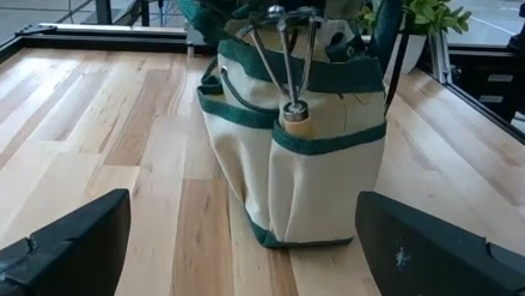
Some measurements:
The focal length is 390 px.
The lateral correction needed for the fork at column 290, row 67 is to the right.
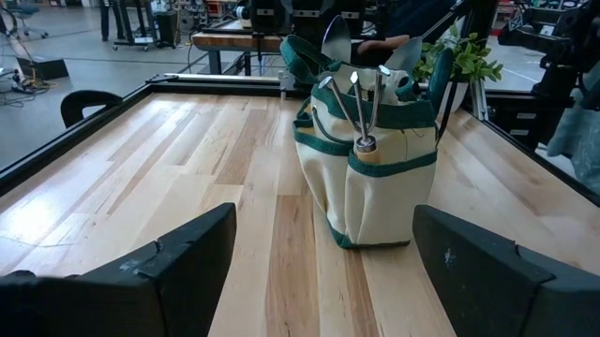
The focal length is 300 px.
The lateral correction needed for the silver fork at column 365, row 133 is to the right.
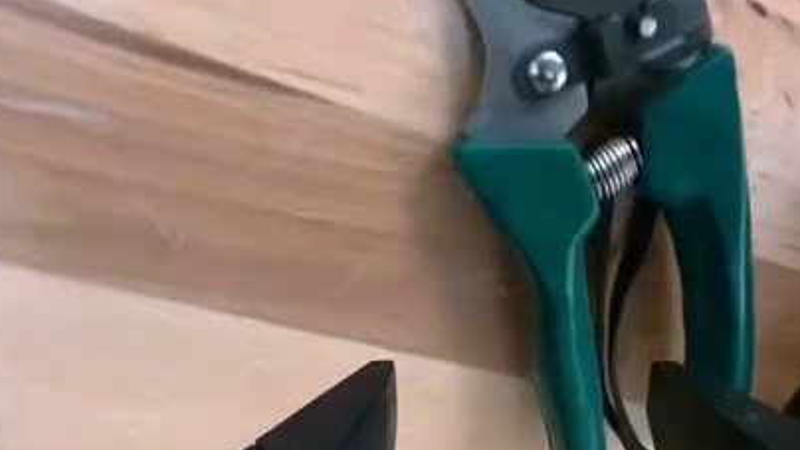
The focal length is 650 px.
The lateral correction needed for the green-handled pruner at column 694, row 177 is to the right.
